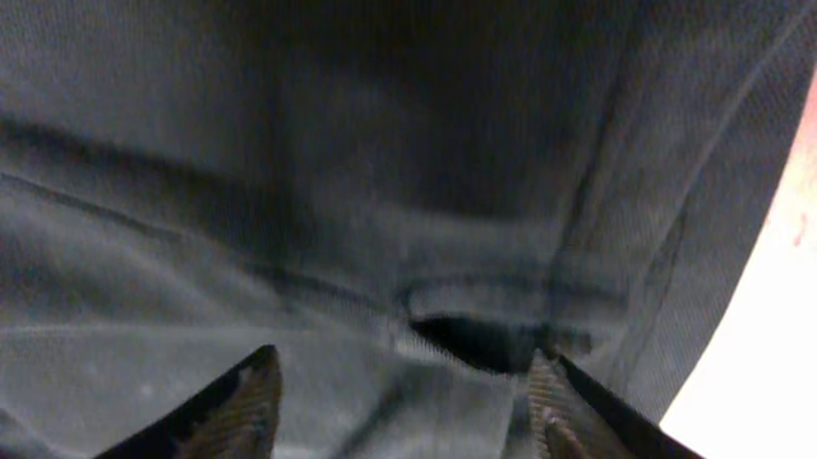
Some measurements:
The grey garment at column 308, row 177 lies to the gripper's left.
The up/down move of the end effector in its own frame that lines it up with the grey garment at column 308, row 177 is 1.6 inches up.
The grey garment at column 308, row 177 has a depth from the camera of 4.0 inches.
